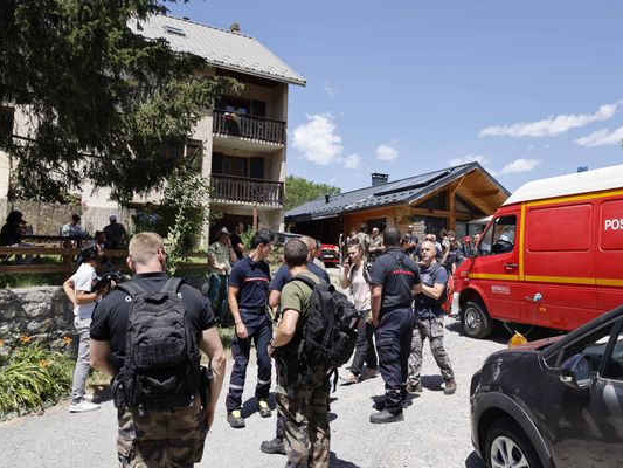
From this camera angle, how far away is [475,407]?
3236mm

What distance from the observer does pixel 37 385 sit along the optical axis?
17.6 ft

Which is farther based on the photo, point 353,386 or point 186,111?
point 186,111

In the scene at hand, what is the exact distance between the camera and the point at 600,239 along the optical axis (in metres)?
6.04

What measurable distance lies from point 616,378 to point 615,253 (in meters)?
4.32

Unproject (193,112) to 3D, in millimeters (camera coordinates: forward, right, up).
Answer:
(8599, -2218, 2275)

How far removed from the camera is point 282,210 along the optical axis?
20044mm

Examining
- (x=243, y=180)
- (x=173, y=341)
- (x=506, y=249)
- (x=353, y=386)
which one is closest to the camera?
(x=173, y=341)

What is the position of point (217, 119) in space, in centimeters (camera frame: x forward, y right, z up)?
(1894, -387, 472)

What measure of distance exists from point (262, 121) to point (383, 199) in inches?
247

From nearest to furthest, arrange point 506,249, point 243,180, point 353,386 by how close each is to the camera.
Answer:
point 353,386 → point 506,249 → point 243,180

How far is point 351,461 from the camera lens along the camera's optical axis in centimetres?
378

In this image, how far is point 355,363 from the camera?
5.94 m

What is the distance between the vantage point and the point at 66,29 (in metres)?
6.39

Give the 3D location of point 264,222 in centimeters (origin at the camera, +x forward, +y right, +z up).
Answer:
(2050, -210, 50)

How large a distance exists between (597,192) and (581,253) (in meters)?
0.86

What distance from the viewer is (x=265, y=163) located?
21186 millimetres

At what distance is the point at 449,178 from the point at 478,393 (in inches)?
654

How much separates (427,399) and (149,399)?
3.86 metres

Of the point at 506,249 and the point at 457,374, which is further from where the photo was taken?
the point at 506,249

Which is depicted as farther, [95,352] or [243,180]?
[243,180]

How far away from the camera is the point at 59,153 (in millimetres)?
8036

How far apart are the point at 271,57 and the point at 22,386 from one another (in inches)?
776
